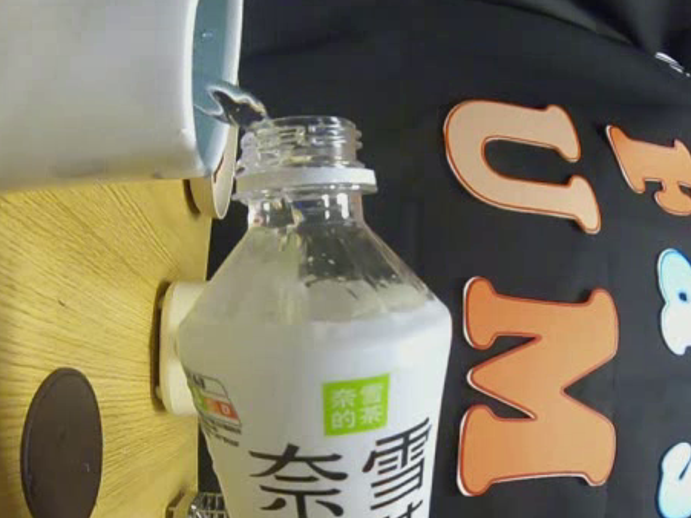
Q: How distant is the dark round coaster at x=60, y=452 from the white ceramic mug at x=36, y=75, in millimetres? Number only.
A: 195
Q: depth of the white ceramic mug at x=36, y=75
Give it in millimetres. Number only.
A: 70
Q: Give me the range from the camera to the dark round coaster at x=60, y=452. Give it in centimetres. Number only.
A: 18.6
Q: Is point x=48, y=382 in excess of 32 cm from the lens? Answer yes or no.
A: no
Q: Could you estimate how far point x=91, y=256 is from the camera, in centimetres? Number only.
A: 24.0
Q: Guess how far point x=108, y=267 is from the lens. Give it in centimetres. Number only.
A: 26.2
